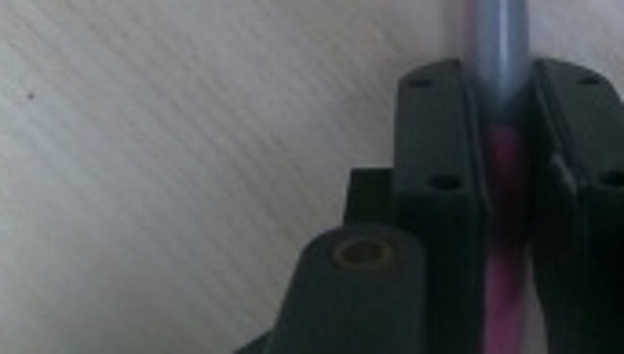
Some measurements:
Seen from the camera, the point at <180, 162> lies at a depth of 116 mm.
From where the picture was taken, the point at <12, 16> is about 110 mm away.
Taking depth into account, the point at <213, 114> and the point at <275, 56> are 12 mm apart.
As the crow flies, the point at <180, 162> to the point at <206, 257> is 15 mm.
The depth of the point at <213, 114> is 113 mm.
